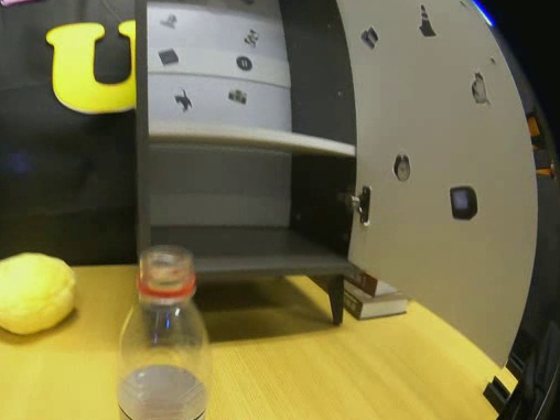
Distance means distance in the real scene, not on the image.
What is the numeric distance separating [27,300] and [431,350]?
2.220 feet

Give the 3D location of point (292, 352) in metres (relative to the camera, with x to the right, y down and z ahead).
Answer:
(0.031, 0.238, 0.496)

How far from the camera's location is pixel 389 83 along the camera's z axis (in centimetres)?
45.8

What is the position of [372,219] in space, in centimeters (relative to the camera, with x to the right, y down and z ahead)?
(13.8, 1.1, 50.9)

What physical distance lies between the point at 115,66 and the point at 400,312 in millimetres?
892

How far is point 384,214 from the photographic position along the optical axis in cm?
48.5

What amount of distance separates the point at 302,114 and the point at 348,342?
19.52 inches

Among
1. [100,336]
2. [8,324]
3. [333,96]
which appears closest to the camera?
[8,324]

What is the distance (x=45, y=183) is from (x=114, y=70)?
36.1cm

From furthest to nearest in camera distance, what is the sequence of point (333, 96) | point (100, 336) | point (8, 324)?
point (333, 96) > point (100, 336) > point (8, 324)

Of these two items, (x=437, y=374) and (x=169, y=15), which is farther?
(x=169, y=15)

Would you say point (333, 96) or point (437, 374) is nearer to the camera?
point (437, 374)

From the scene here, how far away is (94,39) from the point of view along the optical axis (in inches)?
27.37

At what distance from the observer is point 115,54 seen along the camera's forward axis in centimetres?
72.5

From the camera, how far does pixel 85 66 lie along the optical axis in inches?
27.27

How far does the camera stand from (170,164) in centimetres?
64.2

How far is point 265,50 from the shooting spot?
71.0 centimetres

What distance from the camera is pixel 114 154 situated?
2.481 feet

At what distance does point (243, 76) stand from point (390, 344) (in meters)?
0.640

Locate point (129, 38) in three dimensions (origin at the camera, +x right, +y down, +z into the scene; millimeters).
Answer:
(-317, -512, 735)

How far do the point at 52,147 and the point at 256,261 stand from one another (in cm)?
59.1

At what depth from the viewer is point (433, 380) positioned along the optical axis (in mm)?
455
